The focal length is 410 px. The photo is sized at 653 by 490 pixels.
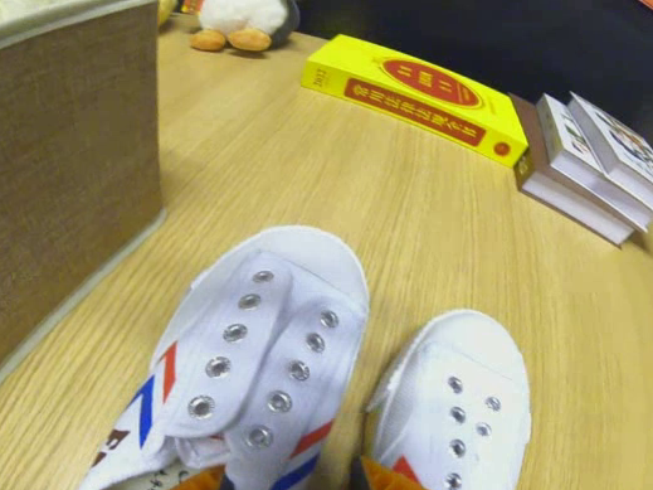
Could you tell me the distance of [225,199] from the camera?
295 mm

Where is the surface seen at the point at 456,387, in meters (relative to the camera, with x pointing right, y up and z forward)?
(0.065, -0.077, 0.184)

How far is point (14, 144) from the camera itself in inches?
4.80

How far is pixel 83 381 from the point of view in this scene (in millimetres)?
177

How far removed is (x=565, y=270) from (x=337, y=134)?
10.43 inches

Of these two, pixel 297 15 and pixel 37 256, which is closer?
pixel 37 256

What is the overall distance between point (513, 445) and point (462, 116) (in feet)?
1.279

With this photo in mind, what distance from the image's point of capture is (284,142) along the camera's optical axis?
365 mm

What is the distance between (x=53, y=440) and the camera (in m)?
0.150

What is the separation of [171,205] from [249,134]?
12.6 cm

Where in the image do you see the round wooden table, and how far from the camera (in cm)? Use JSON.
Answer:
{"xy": [482, 245], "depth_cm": 33.4}

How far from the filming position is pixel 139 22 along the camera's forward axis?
14.5cm

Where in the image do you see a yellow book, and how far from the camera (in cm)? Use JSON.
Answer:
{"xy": [413, 96], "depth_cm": 43.0}

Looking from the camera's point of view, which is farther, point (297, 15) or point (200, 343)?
point (297, 15)

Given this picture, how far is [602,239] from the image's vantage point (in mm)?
412

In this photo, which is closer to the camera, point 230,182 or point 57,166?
point 57,166

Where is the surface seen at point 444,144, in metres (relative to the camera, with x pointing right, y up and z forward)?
(0.133, 0.132, 0.441)

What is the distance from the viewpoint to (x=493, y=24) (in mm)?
594

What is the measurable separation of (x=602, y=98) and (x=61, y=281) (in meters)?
0.840
